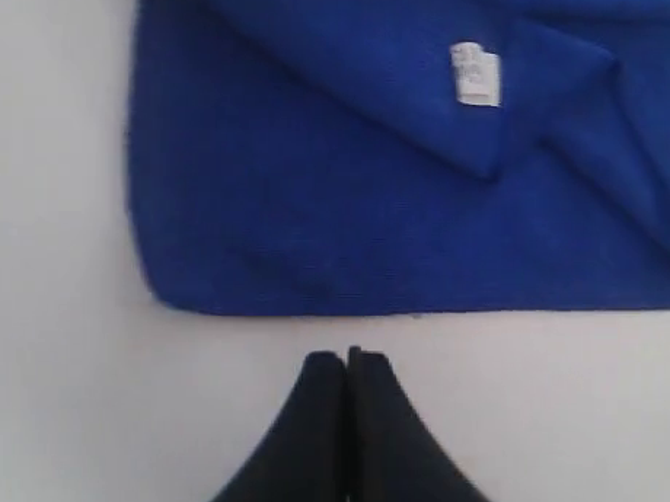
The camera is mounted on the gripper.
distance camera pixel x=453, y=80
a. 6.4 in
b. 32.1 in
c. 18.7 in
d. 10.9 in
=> d. 10.9 in
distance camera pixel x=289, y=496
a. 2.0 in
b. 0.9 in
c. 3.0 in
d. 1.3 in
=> c. 3.0 in
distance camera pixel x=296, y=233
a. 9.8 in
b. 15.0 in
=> a. 9.8 in
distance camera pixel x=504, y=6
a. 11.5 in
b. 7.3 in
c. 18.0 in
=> a. 11.5 in
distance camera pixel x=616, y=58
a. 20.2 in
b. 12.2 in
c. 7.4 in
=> b. 12.2 in
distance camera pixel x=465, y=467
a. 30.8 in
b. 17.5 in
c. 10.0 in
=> c. 10.0 in
